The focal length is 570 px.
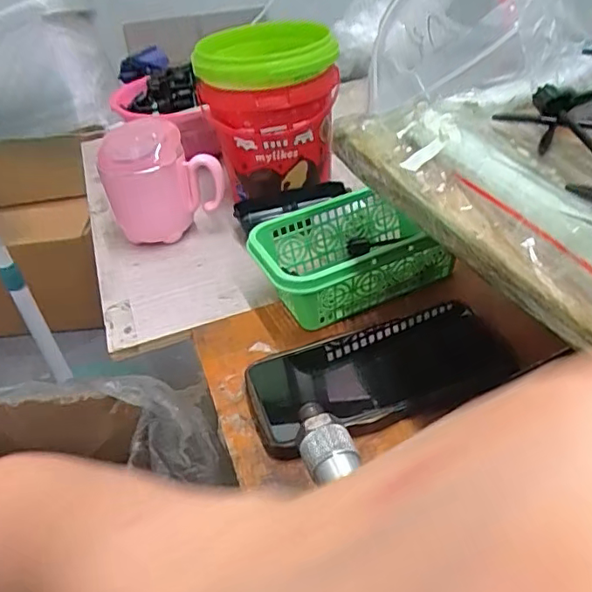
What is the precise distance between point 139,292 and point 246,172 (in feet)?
0.519

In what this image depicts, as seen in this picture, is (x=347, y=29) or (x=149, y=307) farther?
(x=347, y=29)

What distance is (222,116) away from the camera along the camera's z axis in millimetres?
530

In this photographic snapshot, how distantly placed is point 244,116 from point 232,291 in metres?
0.158

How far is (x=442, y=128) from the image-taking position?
12.26 inches

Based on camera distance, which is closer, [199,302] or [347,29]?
[199,302]

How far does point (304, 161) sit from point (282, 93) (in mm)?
71

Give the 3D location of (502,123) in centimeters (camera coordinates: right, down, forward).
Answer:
(11.5, -9.6, 31.7)

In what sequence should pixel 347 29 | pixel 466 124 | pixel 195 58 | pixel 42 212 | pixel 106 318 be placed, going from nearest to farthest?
pixel 466 124 < pixel 106 318 < pixel 195 58 < pixel 347 29 < pixel 42 212

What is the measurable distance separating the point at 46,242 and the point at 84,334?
11.48 inches

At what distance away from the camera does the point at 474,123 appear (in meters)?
0.316

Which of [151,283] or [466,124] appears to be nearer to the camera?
[466,124]

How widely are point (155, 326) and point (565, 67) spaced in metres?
0.341

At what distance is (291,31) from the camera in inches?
21.40

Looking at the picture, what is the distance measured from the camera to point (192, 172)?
1.746 feet

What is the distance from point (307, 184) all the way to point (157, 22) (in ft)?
4.312

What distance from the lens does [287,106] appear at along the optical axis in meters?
0.503

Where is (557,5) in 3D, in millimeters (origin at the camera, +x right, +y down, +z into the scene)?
(147, -163, 318)

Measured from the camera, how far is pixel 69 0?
1.549m

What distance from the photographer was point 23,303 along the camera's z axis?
119.1 cm

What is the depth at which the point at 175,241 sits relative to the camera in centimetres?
54.9

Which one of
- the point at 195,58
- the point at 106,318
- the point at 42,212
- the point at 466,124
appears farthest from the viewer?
the point at 42,212

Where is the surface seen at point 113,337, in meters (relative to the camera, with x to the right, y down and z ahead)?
(-0.144, 0.033, 0.445)
